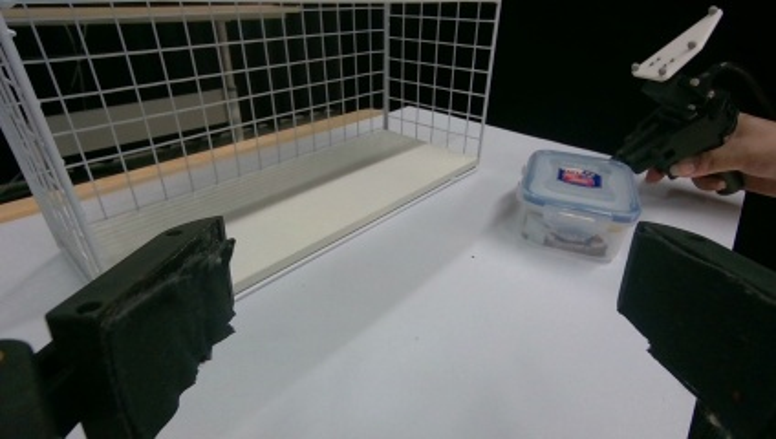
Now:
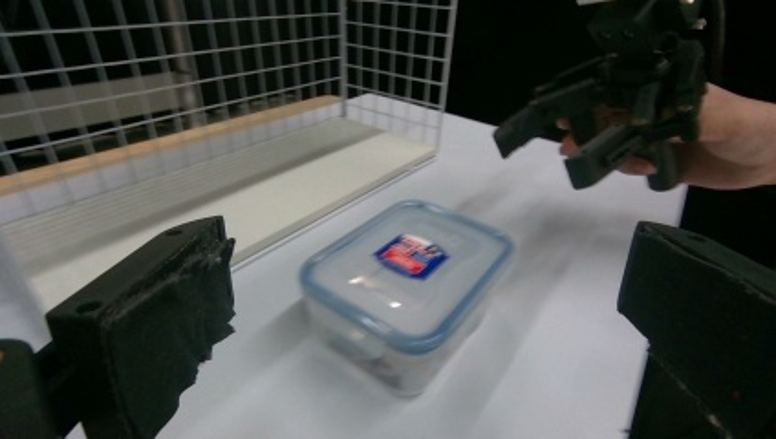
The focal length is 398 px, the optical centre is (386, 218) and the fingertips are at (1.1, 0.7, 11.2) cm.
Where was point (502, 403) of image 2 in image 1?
[534, 402]
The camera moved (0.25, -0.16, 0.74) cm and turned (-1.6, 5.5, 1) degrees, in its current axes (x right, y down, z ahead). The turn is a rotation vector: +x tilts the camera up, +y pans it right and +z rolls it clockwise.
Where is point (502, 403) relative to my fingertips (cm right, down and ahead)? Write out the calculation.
Match in image 1: (534, 402)
Lens distortion: too large to triangulate
Depth by eye ≈ 21.4 cm
Right of the camera = (x − centre x) × depth ÷ focal length = (502 − 386) × 21.4 ÷ 398 = 6.2 cm
Down from the camera = (y − centre y) × depth ÷ focal length = (403 − 218) × 21.4 ÷ 398 = 9.9 cm
From the fingertips = (right, down, depth) − fingertips = (6.2, 9.9, 21.4) − (1.1, 0.7, 11.2) = (5.1, 9.2, 10.2) cm
Is that point where the fingertips would close? no
